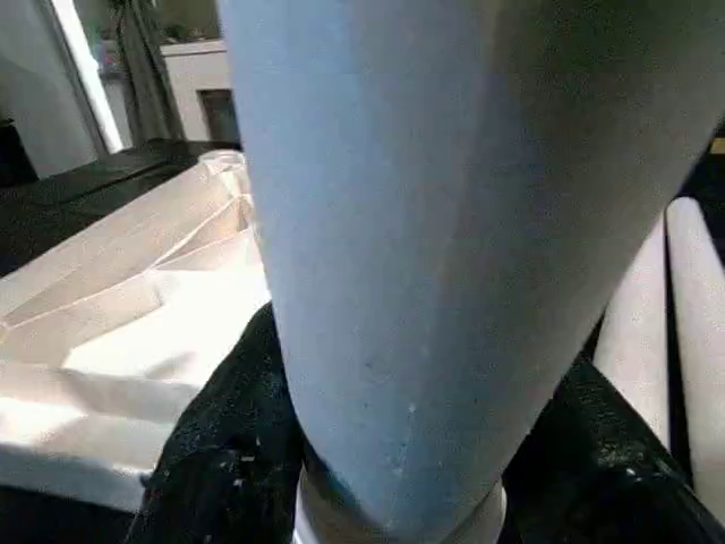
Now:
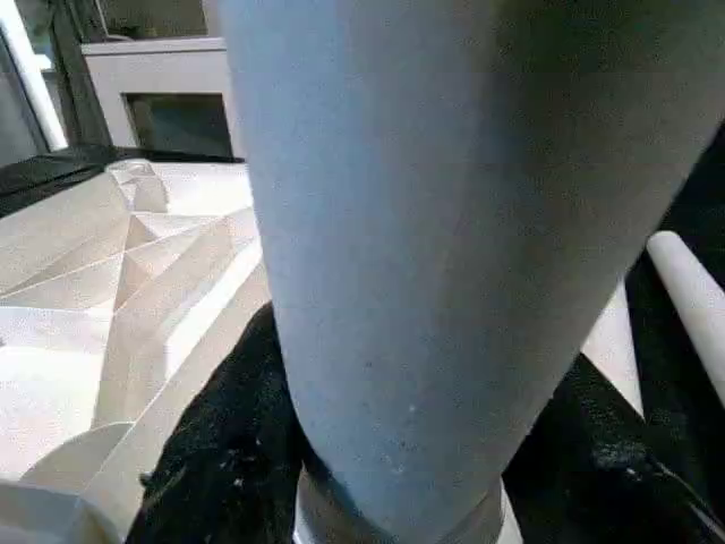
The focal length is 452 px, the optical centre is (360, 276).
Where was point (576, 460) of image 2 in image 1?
on the gripper
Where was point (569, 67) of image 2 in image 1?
on the gripper
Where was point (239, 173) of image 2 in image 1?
hidden
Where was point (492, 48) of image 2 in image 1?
on the gripper
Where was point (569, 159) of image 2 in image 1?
on the gripper
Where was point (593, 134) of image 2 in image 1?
on the gripper
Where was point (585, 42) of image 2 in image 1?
on the gripper
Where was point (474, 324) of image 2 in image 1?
on the gripper
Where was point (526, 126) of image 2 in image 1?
on the gripper
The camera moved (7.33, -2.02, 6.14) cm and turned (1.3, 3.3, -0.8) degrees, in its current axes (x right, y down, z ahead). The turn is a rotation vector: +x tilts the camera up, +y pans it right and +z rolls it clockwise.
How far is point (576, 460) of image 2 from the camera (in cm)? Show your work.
Same point in image 1: it moves with the camera, so can't triangulate
Depth ≈ 7.2 cm
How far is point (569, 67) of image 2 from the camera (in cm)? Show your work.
Same point in image 1: it moves with the camera, so can't triangulate
Depth ≈ 3.4 cm
